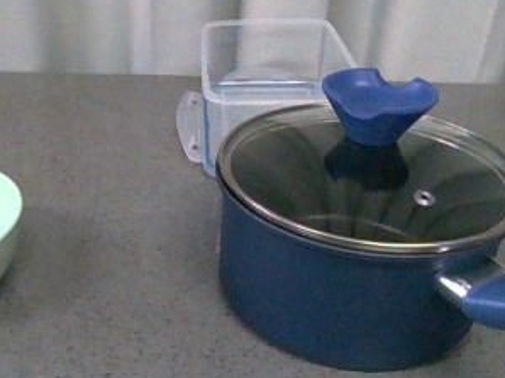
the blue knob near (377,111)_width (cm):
5.1
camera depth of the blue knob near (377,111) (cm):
35.3
